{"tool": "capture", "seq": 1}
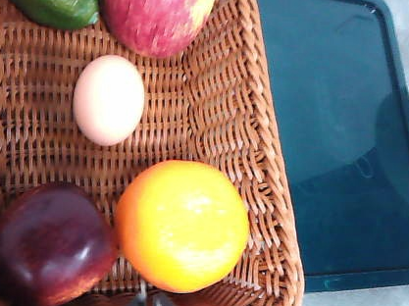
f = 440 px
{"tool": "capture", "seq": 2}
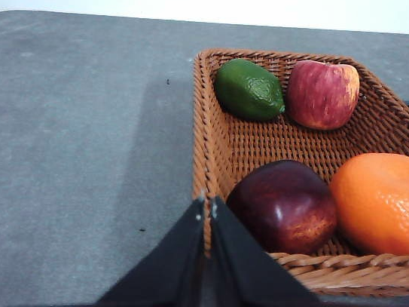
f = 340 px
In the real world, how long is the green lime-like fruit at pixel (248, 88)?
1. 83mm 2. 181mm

1. 83mm

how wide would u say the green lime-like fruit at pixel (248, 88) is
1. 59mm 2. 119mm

1. 59mm

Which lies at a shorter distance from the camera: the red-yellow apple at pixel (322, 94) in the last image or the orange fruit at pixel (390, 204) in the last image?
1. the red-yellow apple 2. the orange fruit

2. the orange fruit

